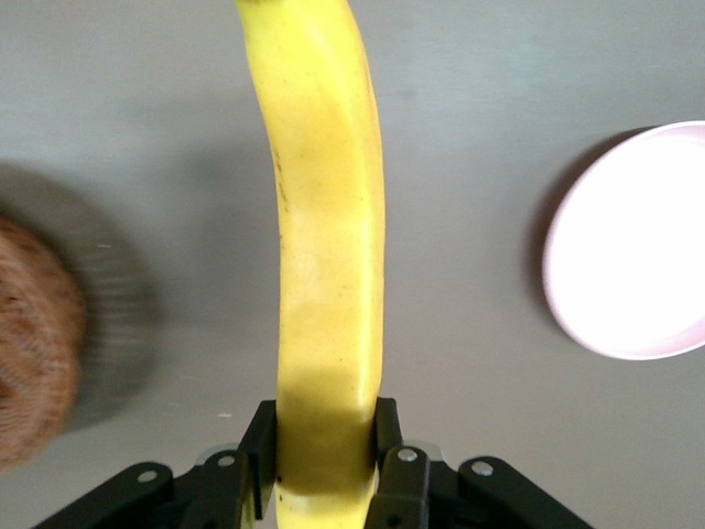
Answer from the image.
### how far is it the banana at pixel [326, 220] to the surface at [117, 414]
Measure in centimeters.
Roughly 37.1cm in a straight line.

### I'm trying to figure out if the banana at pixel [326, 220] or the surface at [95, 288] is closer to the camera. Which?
The banana at pixel [326, 220], I think.

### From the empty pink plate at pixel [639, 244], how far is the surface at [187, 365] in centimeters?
About 39.9cm.

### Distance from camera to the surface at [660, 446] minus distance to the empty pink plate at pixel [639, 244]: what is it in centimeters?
It's 7.7cm farther away.

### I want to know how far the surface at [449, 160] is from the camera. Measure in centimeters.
33.3cm, roughly.

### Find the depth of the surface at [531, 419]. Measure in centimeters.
Roughly 41.0cm from the viewpoint.

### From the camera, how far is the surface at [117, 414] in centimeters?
About 39.3cm.

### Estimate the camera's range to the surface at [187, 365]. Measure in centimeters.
38.0cm from the camera.

